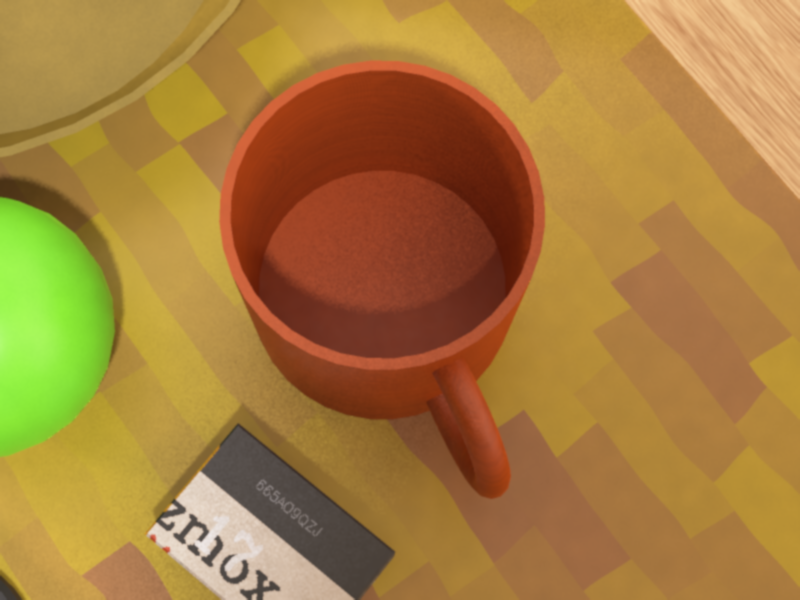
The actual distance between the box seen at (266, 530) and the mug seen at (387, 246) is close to 10.6 centimetres.
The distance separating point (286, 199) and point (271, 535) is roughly 11.0 centimetres.
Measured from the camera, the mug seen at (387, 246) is 40.7 centimetres away.
